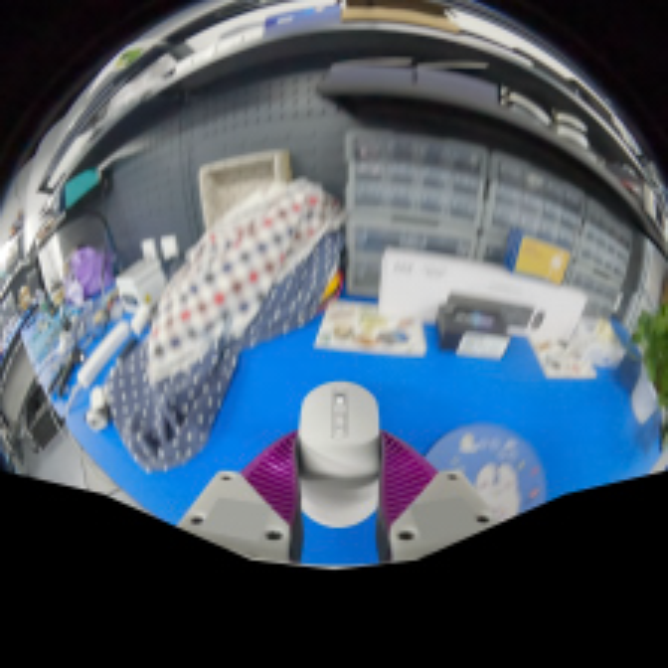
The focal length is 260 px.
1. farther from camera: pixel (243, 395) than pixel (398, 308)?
nope
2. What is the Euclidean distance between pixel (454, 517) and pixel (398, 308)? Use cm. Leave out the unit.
49.7
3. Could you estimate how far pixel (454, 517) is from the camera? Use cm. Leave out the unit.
6.3
